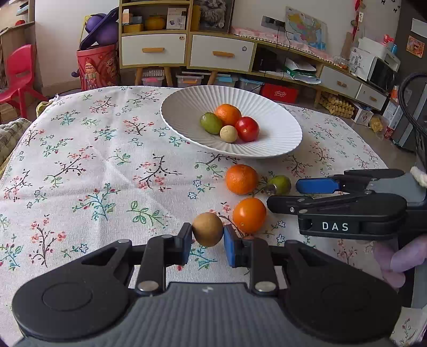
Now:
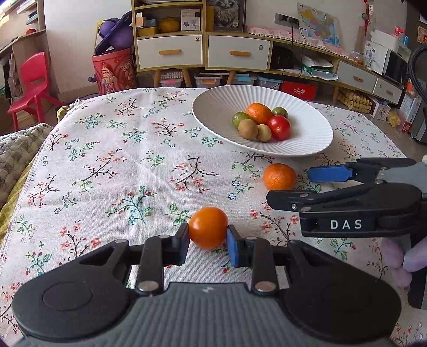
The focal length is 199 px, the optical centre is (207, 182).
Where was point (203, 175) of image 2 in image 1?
[166, 174]
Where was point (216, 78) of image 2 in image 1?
[197, 77]
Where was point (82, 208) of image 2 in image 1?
[51, 202]
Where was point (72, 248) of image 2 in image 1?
[41, 241]
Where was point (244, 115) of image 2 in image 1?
[213, 116]
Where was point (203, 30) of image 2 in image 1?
[188, 29]
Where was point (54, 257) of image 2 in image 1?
[25, 249]
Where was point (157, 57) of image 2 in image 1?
[140, 55]
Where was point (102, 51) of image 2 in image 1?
[87, 46]
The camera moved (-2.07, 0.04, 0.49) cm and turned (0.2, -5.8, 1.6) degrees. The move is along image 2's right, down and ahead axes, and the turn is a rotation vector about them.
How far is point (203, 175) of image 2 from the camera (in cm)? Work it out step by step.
Match in image 1: (166, 174)
Lens distortion: small
With the camera's turn undone = (166, 174) rotated by (-0.2, 5.8, -1.6) degrees = (186, 176)
Disparity in x = 186 − 203 = -17 px
Pixels from centre = 186 − 207 = -21 px
Depth = (focal length × move right − pixels from centre × move ahead) ÷ disparity = (199 × (-2.07) − (-21) × 0.49) ÷ (-17) = (-411.93 − (-10.29)) ÷ (-17) = -401.64 ÷ (-17) = 23.6 cm
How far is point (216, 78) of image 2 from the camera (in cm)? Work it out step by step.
Match in image 1: (197, 77)
Lens distortion: too large to triangulate
Estimated depth ≈ 111.7 cm
